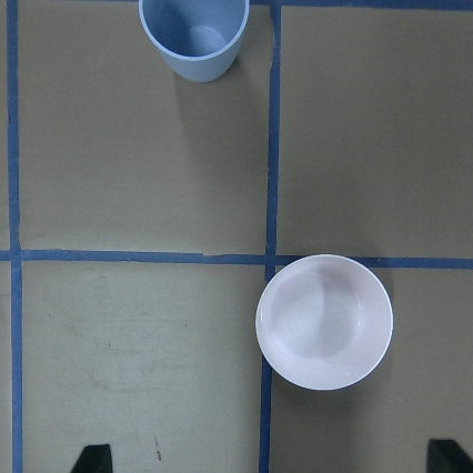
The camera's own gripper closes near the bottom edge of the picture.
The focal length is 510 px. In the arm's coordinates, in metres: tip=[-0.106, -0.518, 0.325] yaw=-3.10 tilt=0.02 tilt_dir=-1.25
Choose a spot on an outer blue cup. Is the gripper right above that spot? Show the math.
Outer blue cup: pixel (197, 33)
Spot straight below the gripper: (241, 299)
Gap right in the image ≈ -0.040 m
Gap up in the image ≈ 0.244 m
Image right, in the arm's axes = (cos(yaw), sin(yaw)) = (cos(-3.10), sin(-3.10)) = (-0.999, -0.042)
Image up, in the arm's axes = (-sin(yaw), cos(yaw)) = (0.042, -0.999)
Move = gap right · image right + gap up · image up = -0.040 · (-0.999, -0.042) + 0.244 · (0.042, -0.999) = (0.050, -0.242) m
Goal = tip + move = (-0.106, -0.518) + (0.050, -0.242) = (-0.056, -0.760) m
Distance to move = √(0.050² + (-0.242)²) = 0.247 m
Lined up (within 0.02 m)? 0.247 ≥ 0.02, so no
